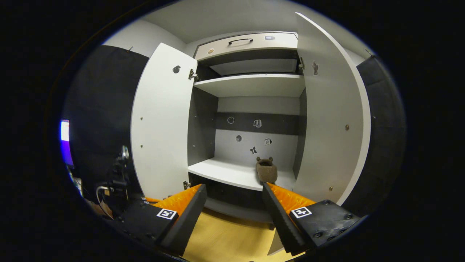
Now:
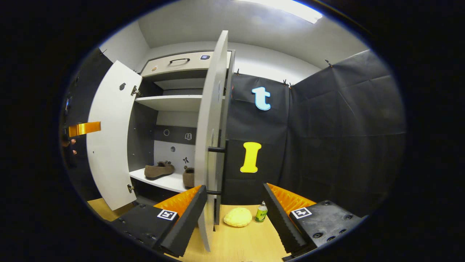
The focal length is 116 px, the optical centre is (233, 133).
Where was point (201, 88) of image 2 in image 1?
[266, 71]
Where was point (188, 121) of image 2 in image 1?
[256, 107]
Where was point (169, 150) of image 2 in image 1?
[234, 139]
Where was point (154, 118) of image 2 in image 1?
[215, 105]
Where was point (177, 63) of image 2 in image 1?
[239, 44]
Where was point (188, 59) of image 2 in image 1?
[250, 39]
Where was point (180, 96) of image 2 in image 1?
[254, 76]
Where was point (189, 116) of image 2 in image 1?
[257, 101]
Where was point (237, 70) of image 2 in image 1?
hidden
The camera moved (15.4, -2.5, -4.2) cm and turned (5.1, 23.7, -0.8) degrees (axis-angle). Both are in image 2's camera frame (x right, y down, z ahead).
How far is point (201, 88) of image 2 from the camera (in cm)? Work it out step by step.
Same point in image 1: (266, 71)
Lens distortion: too large to triangulate
Depth by eye ~ 70.6 cm
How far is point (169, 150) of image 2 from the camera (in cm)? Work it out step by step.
Same point in image 1: (234, 139)
Lens distortion: too large to triangulate
Depth by eye ~ 69.3 cm
